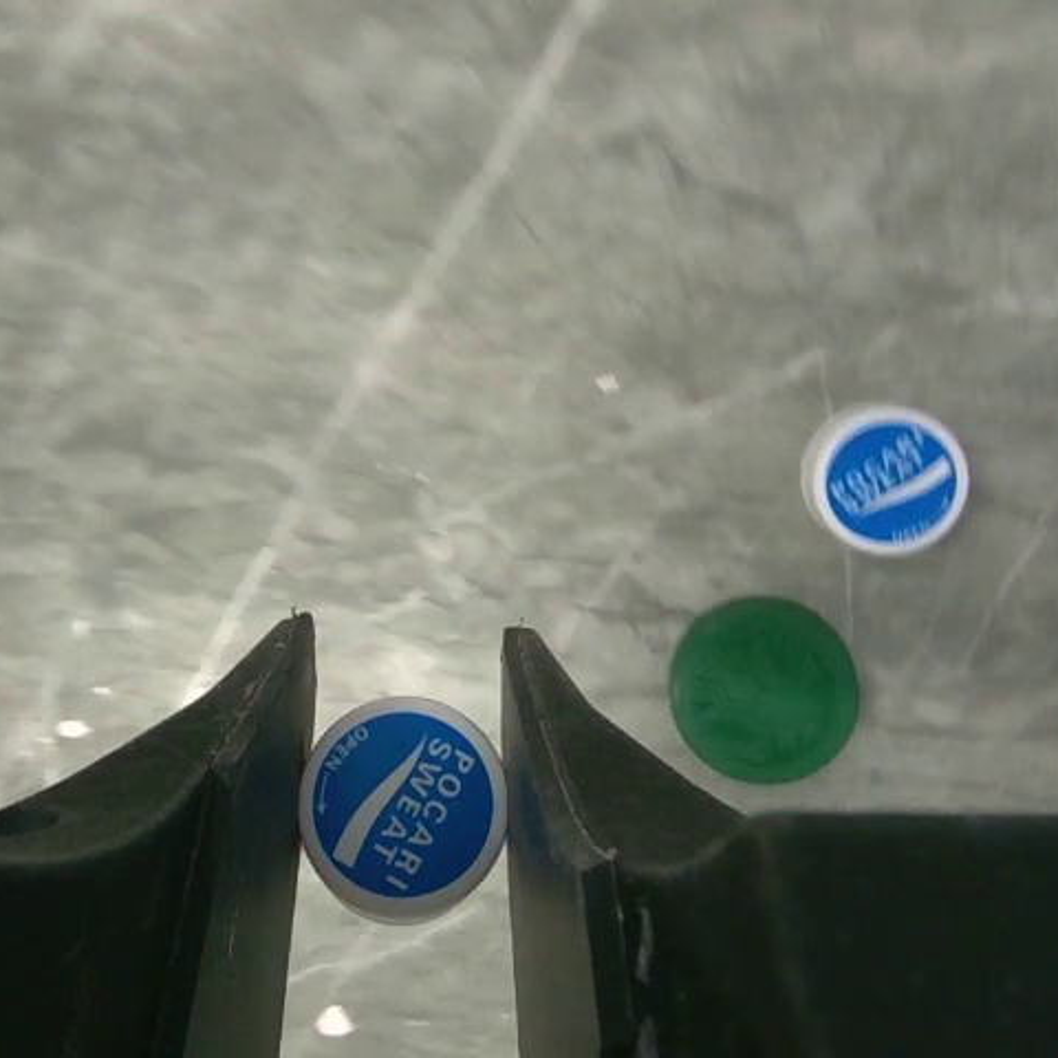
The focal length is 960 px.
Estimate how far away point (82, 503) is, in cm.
25.4
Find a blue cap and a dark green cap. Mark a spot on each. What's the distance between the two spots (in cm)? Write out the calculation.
Blue cap: at (400, 781), depth ≈ 12.6 cm
Dark green cap: at (763, 677), depth ≈ 20.8 cm
Gap across the image ≈ 7.5 cm
Depth gap = 20.8 - 12.6 = 8.2 cm
Total distance = √(gap across the image² + depth gap²) = √(7.5² + 8.2²) = 11.1 cm
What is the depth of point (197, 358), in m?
0.24
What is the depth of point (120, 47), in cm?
23.5
